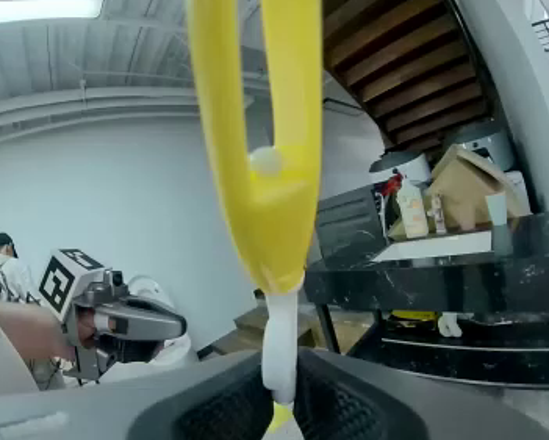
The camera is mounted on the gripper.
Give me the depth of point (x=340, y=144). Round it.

I'd say 4.2 m.

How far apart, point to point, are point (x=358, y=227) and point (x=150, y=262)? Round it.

It comes to 1.9 m.

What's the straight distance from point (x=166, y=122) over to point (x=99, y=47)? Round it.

The distance is about 1.1 m.

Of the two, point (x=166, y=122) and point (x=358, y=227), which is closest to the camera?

Point (x=358, y=227), I think.

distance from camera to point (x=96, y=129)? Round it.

It's about 2.0 m away.

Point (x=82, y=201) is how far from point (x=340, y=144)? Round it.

~4.0 m

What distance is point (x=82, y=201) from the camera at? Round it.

About 1.8 m from the camera.

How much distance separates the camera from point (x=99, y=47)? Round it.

Estimated at 1.5 m.

